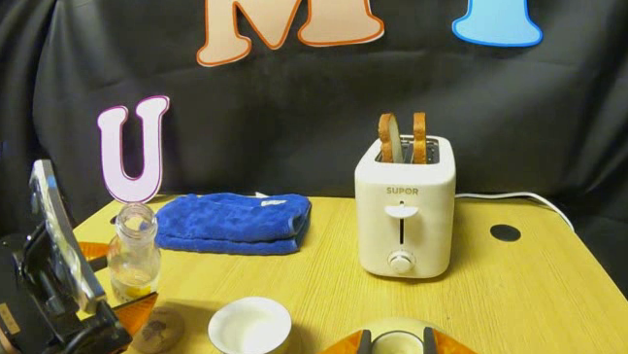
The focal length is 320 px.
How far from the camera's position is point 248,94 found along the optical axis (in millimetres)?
635

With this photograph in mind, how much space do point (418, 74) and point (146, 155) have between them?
0.68m

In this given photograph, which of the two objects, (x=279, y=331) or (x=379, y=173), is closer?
(x=279, y=331)

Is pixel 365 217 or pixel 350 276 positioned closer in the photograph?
pixel 365 217

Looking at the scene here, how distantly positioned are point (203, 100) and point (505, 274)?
0.70 metres

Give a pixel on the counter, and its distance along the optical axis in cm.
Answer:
(553, 332), 23.0 cm

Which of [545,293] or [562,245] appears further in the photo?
[562,245]

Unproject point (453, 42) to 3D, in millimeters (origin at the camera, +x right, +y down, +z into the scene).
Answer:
(224, -276, 461)

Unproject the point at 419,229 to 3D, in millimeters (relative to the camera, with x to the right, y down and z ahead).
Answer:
(122, 69, 343)

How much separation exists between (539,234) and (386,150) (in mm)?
313

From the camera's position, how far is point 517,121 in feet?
1.51

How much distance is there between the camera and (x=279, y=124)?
25.46 inches

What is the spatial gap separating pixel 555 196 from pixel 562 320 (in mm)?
337

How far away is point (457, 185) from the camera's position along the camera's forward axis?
1.814 feet

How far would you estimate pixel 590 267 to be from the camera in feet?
1.00

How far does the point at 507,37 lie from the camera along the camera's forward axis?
1.360 feet

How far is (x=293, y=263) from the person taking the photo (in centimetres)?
46.7

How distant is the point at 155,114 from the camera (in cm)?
70.0
